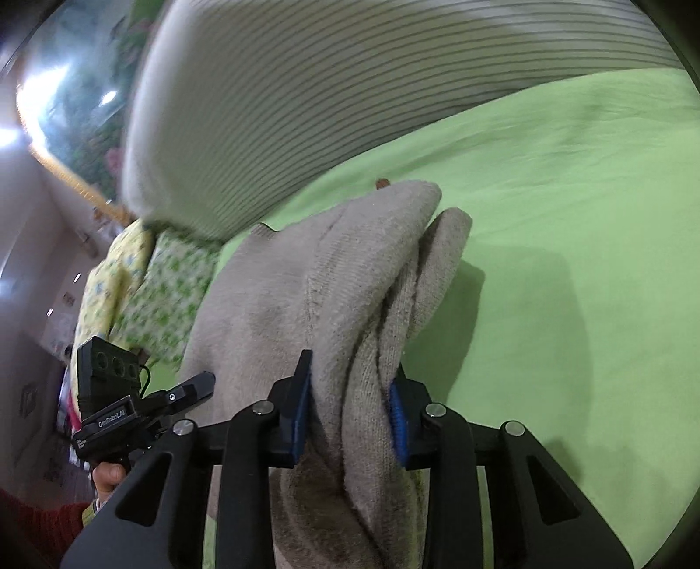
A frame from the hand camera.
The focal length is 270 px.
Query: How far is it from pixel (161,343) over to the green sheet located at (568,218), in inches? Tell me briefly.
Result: A string stretched from pixel (161,343) to the green sheet located at (568,218) would measure 29.4 inches.
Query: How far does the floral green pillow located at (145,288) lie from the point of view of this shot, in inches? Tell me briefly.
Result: The floral green pillow located at (145,288) lies at roughly 20.7 inches from the camera.
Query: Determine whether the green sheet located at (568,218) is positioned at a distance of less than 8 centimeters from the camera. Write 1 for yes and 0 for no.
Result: 0
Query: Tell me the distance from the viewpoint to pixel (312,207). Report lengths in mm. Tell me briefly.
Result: In this image, the depth of pixel (312,207) is roughly 344 millimeters.
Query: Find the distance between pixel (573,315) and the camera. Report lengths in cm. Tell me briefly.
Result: Measured from the camera, pixel (573,315) is 11.8 centimeters away.
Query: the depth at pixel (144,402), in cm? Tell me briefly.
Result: Looking through the camera, pixel (144,402) is about 14.8 centimeters away.
